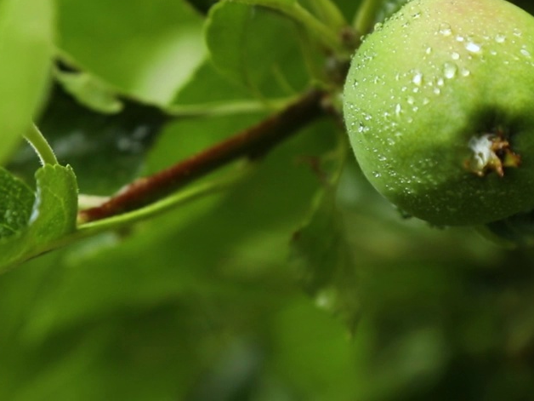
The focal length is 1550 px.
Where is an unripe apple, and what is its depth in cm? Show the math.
Position in the image: (462, 109)
Endpoints: (392, 17), (533, 205)
Span in the image = sqrt((533 - 392)**2 + (205 - 17)**2) = 235 px
Actual span ~ 3.8 cm
Distance = focal length * actual span / span in the image = 1550 * 3.8 / 235 = 25.1 cm
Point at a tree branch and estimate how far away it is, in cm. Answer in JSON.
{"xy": [296, 108], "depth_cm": 30.7}
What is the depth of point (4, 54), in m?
0.206
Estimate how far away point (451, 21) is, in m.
0.254
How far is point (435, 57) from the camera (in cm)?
25.1
